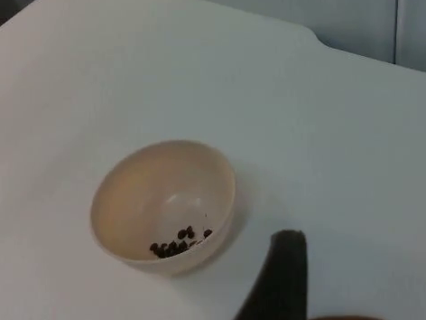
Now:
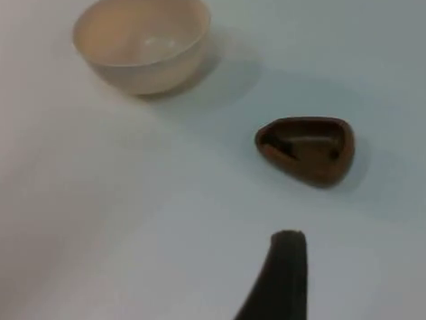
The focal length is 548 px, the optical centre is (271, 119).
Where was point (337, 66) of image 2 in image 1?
[376, 228]
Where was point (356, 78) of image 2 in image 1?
[399, 246]
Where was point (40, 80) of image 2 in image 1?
[61, 246]
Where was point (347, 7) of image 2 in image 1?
[385, 142]
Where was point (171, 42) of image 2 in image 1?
[197, 196]
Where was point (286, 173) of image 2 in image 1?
out of view
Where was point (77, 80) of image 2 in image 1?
[98, 246]
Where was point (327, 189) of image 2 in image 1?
out of view
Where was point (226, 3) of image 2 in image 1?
[255, 136]
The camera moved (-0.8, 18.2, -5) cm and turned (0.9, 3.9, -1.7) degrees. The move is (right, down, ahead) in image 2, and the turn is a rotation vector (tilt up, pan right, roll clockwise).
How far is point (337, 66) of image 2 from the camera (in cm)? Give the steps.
Same point in image 1: (376, 228)
Lens distortion: small
Corrected for the turn = (376, 228) rotated by (-0.9, -3.9, 1.7) degrees = (335, 238)
Parallax in y = 238 - 66 = 172 px
Pixels from centre = 238 - 119 = 119 px
Depth = (focal length × move down - pixels from centre × move ahead) / parallax = (548 × 18.2 - 119 × (-5)) / 172 = (9973.6 - (-595)) / 172 = 10568.6 / 172 = 61.4 cm
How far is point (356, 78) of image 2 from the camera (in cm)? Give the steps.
Same point in image 1: (399, 246)
Lens distortion: small
Corrected for the turn = (399, 246) rotated by (-0.9, -3.9, 1.7) degrees = (357, 257)
Parallax in y = 257 - 78 = 179 px
Pixels from centre = 257 - 119 = 138 px
Depth = (focal length × move down - pixels from centre × move ahead) / parallax = (548 × 18.2 - 138 × (-5)) / 179 = (9973.6 - (-690)) / 179 = 10663.6 / 179 = 59.6 cm
